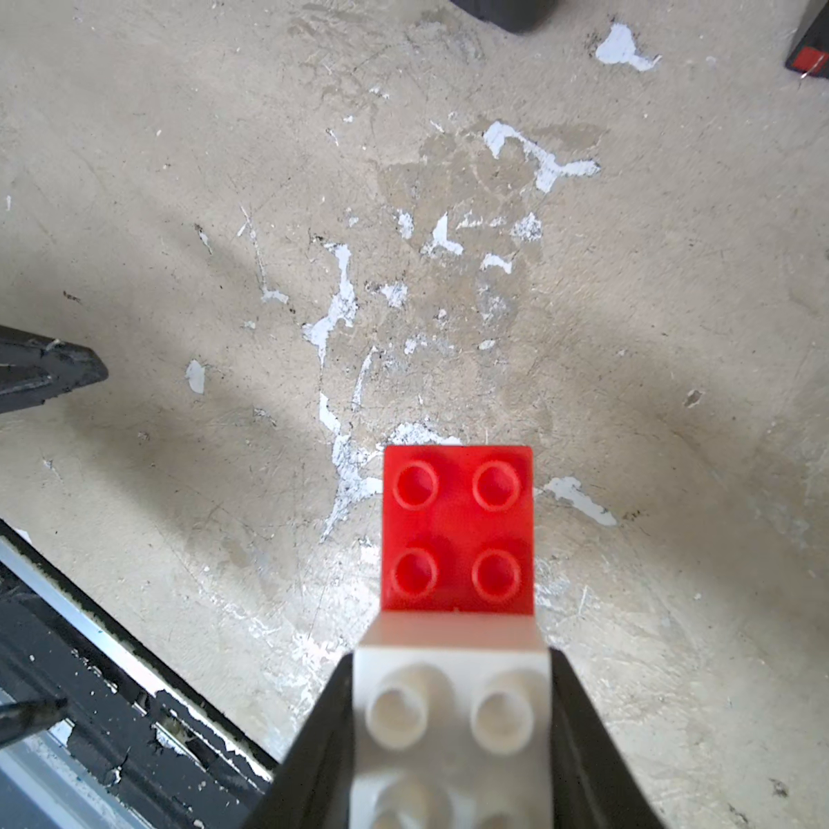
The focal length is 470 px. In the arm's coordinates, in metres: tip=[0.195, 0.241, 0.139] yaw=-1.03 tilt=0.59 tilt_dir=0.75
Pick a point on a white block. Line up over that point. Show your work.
White block: pixel (450, 683)
Going straight down, the gripper lands at: (447, 678)
Gap right in the picture: about 0.004 m
Gap up in the picture: about 0.009 m
Picture right, in the arm's axes = (cos(yaw), sin(yaw)) = (cos(-1.03), sin(-1.03)) = (0.515, -0.857)
Picture up, in the arm's axes = (-sin(yaw), cos(yaw)) = (0.857, 0.515)
Move = gap right * picture right + gap up * picture up = 0.004 * (0.515, -0.857) + 0.009 * (0.857, 0.515) = (0.010, 0.001) m
Target = tip + move = (0.195, 0.241) + (0.010, 0.001) = (0.205, 0.242) m
Length of the move = sqrt(0.010^2 + 0.001^2) = 0.010 m
Lined up before moving (within 0.02 m)? 0.010 < 0.02, so yes
